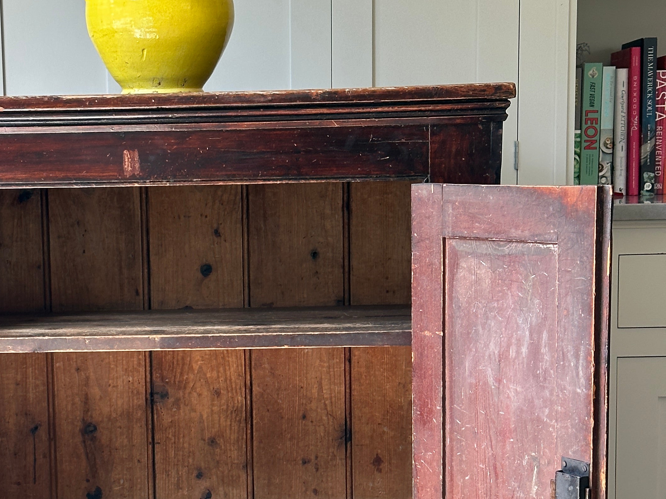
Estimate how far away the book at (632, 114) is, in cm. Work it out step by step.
Endpoints: (629, 46), (628, 201)
Actual size ≈ 33.0 cm
Apparent size = √((629 − 628)² + (201 − 46)²) = 155 px
Focal length ≈ 1180 px
Depth = focal length × actual size / apparent size = 1180 × 33.0 / 155 = 251.2 cm
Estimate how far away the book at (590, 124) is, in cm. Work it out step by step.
Endpoints: (592, 63), (588, 184)
Actual size ≈ 25.9 cm
Apparent size = √((592 − 588)² + (184 − 63)²) = 121 px
Depth = focal length × actual size / apparent size = 1180 × 25.9 / 121 = 252.6 cm
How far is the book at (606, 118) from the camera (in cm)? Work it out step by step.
Endpoints: (609, 65), (605, 184)
Actual size ≈ 25.5 cm
Apparent size = √((609 − 605)² + (184 − 65)²) = 119 px
Depth = focal length × actual size / apparent size = 1180 × 25.5 / 119 = 252.9 cm
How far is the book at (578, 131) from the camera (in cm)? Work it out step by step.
Endpoints: (579, 64), (576, 184)
Actual size ≈ 25.7 cm
Apparent size = √((579 − 576)² + (184 − 64)²) = 120 px
Depth = focal length × actual size / apparent size = 1180 × 25.7 / 120 = 252.7 cm
